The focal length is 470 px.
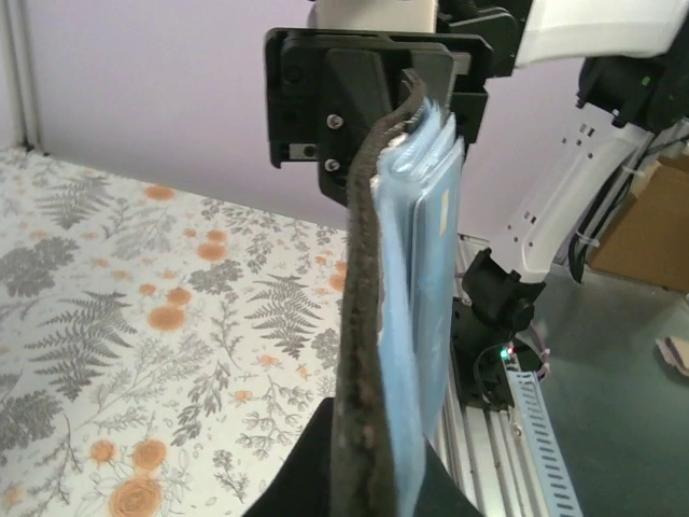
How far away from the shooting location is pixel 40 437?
0.41 metres

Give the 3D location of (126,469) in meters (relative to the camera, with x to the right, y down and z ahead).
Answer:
(-0.190, 0.184, 0.409)

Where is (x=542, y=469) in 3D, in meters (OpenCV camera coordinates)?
(0.218, 0.232, 0.506)

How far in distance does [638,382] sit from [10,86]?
3.553 ft

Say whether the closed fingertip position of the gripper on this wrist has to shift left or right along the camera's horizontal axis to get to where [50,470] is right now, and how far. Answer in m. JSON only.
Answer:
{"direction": "left", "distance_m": 0.251}

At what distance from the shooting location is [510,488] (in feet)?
1.58

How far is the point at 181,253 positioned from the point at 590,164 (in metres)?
0.53

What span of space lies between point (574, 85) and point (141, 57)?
0.70 meters

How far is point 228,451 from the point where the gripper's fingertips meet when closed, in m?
0.40

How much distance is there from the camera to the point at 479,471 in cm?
49.0

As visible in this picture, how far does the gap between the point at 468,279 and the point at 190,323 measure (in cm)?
34.2

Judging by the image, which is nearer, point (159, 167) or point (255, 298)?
point (255, 298)

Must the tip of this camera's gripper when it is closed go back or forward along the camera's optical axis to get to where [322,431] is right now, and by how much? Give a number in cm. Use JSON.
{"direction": "back", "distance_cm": 1.8}

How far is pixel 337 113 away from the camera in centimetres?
18.7

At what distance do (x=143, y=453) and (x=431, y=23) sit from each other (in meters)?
0.42

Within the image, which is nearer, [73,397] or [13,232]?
[73,397]

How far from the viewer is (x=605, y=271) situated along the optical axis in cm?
90.6

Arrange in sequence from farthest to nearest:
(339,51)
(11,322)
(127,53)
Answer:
(127,53) → (11,322) → (339,51)

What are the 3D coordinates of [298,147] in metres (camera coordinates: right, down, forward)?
(-0.022, -0.054, 0.225)

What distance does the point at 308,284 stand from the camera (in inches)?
26.55

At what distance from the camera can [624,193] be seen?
799 mm

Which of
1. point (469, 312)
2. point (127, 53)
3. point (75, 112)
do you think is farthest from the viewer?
point (75, 112)

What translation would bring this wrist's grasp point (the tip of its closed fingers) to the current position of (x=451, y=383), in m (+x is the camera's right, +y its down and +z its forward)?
(0.130, 0.123, 0.484)

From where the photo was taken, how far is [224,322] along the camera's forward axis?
0.58 m

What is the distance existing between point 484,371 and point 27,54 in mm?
846

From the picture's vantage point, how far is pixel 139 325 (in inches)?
21.28

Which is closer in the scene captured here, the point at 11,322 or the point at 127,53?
the point at 11,322
